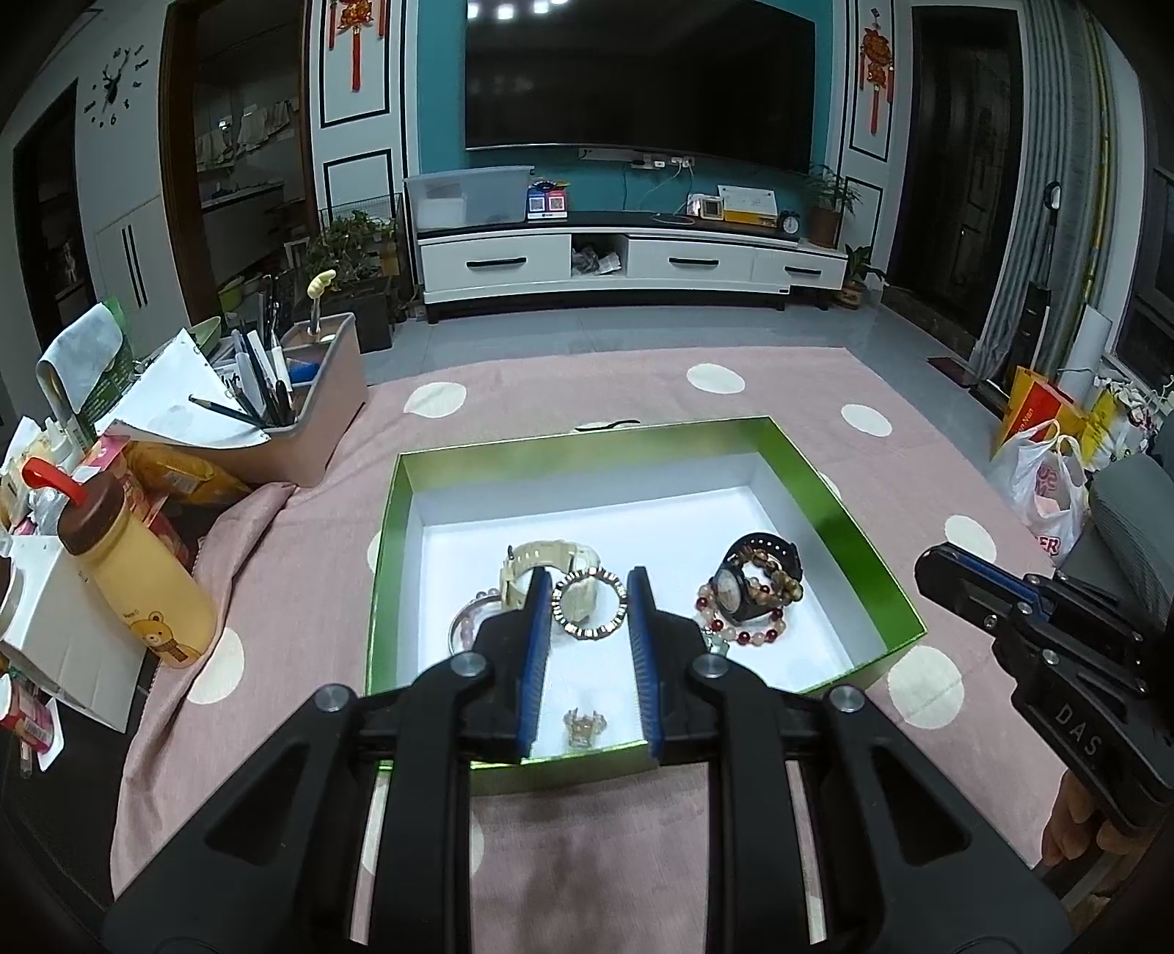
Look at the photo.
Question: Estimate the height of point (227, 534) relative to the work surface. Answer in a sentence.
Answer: Measured up from the work surface, point (227, 534) is at 0.020 metres.

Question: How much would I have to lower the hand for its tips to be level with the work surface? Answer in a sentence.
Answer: The tool tip's height over the work surface is 0.142 metres.

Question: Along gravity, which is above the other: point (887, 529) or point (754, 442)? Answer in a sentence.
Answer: Of point (887, 529) and point (754, 442), point (754, 442) is higher.

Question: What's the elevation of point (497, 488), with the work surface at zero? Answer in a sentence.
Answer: Relative to the work surface, the height of point (497, 488) is 0.034 metres.

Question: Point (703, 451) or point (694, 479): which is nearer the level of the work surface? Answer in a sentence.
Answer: The one that's lower is point (694, 479).

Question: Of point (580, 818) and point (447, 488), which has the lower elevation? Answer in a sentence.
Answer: The one that's lower is point (580, 818).

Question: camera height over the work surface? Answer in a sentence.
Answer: The lens's height over the work surface is 0.253 metres.

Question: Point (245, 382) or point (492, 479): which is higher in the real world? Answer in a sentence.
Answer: The one that's higher is point (245, 382).

